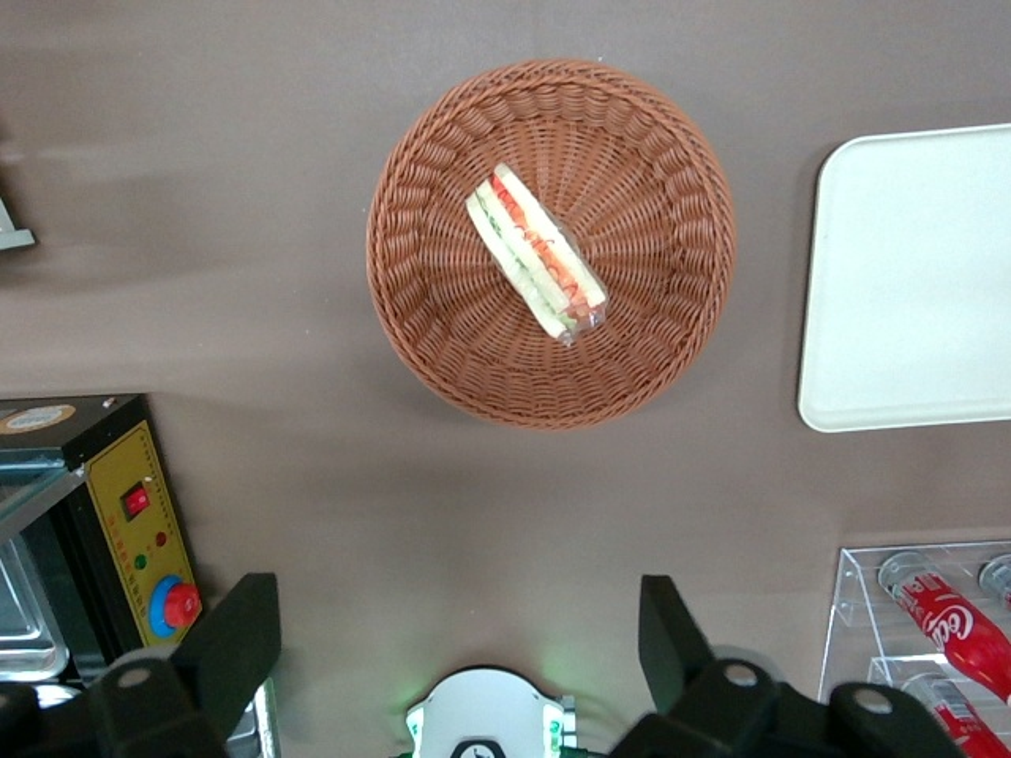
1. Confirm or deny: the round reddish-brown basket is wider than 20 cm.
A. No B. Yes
B
